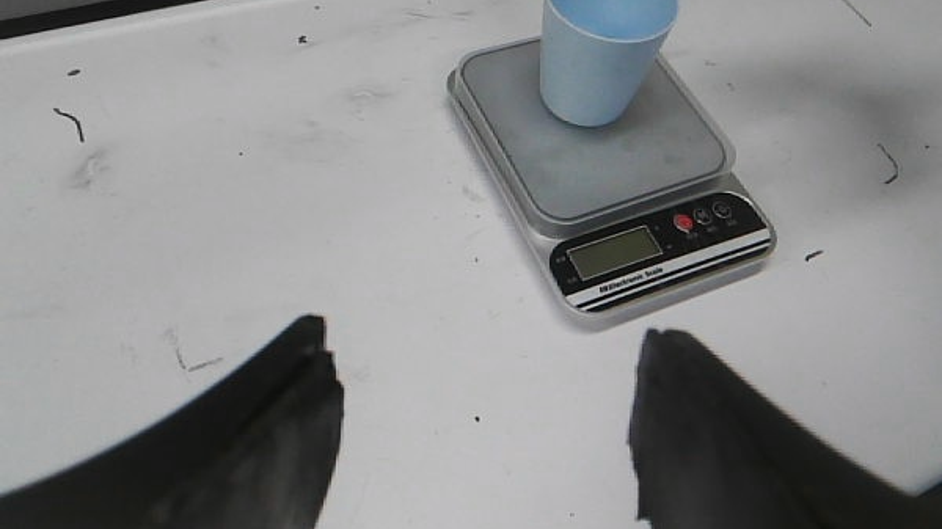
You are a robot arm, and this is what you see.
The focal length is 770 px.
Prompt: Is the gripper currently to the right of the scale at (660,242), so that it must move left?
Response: no

